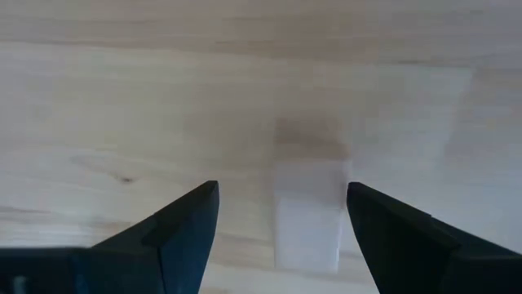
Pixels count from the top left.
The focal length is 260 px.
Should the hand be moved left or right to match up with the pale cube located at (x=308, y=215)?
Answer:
right
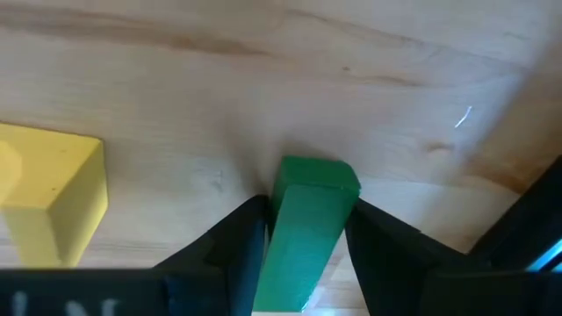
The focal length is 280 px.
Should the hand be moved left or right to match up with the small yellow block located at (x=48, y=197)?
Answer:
left
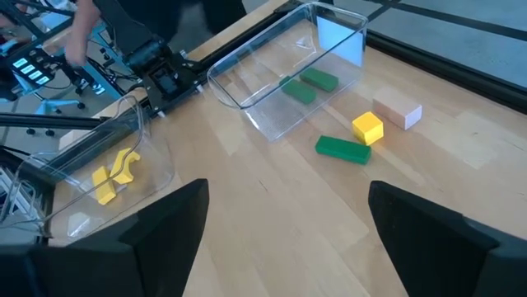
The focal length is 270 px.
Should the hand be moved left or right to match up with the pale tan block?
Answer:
right
